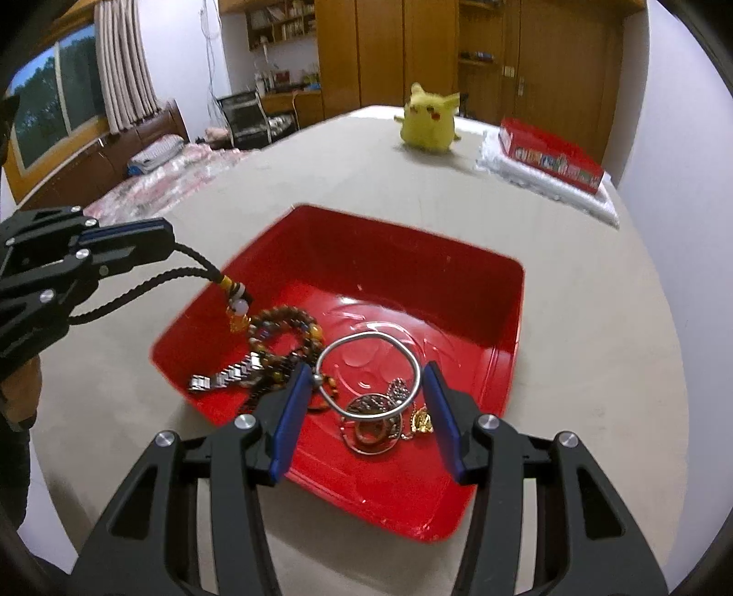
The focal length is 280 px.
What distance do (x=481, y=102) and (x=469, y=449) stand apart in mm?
2353

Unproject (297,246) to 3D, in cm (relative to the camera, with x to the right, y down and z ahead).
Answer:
(-8.1, -6.3, 31.7)

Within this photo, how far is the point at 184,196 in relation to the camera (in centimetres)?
125.9

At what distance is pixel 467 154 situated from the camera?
1.900 feet

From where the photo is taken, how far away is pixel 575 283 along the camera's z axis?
0.985 ft

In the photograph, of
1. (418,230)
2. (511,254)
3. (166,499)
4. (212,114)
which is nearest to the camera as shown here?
(166,499)

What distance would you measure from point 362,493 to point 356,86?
238.6 cm

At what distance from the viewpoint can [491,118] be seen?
1685mm

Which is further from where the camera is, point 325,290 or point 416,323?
point 325,290

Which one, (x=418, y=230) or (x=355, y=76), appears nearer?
(x=418, y=230)

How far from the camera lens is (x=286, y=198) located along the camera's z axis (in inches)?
17.30

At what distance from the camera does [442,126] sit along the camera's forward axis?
507 millimetres

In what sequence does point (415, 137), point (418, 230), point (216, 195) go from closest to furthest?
point (418, 230)
point (216, 195)
point (415, 137)

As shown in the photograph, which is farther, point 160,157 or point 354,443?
point 160,157

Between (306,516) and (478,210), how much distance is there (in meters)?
0.448

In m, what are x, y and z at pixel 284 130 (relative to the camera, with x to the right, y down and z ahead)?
(-0.724, -1.486, 2.065)

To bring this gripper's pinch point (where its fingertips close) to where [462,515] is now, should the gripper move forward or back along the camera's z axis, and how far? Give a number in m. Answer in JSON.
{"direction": "back", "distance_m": 0.024}

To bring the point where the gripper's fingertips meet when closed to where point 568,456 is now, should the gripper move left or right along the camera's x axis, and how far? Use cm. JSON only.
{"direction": "right", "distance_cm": 5.5}

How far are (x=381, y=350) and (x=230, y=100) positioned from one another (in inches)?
98.24

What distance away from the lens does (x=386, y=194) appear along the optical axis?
1.426 ft

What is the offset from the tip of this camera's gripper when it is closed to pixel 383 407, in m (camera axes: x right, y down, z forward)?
(0.011, 0.045, 0.077)

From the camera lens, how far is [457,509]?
0.118 metres

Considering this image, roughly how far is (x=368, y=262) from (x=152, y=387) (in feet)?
0.902

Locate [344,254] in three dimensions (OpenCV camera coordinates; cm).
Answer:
(-2.6, -5.2, 31.7)

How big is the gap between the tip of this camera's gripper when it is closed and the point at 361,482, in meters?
0.108

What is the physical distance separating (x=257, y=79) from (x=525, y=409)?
335.5 cm

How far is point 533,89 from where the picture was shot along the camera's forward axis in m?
1.520
